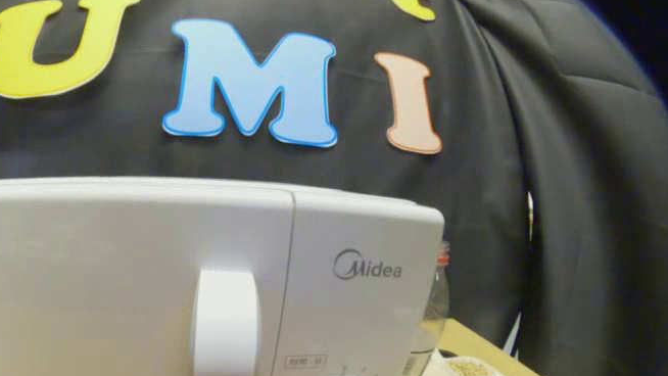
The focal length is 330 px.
> Along the viewing direction, how far away is the spot at pixel 332,100? Give it in inches. Round it. Format: JSON
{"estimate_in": 29}
> Give a pixel on the white microwave, and its distance along the optical axis in inches. Format: JSON
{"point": [51, 312], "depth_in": 3}
> Where in the image do you see the bottle, and how far from the camera (in inches)? Format: JSON
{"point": [429, 321], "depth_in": 10}
> Is the spot at pixel 61,51 less than 10 in out from the lens? Format: JSON
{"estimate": false}
